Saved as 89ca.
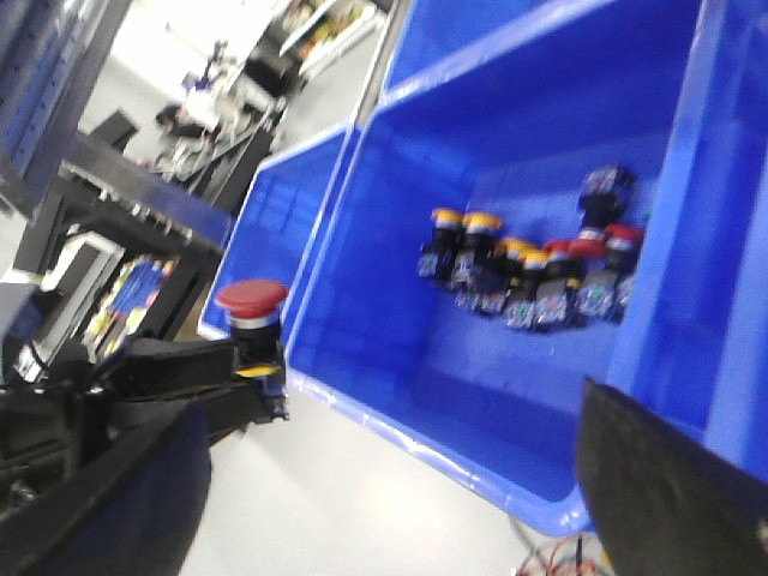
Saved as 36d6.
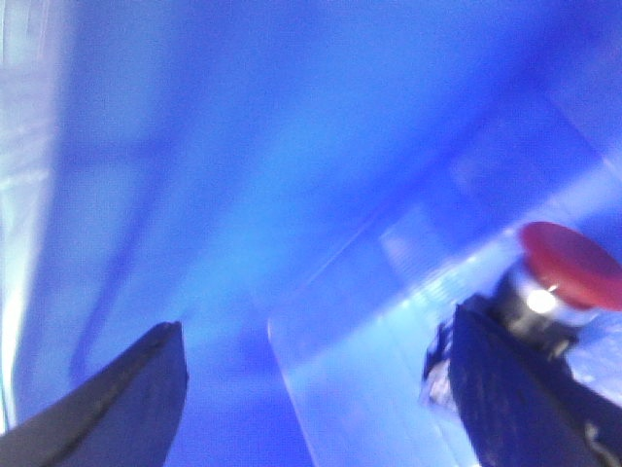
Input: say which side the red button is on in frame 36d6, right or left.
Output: Right
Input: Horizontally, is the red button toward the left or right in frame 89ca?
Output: Left
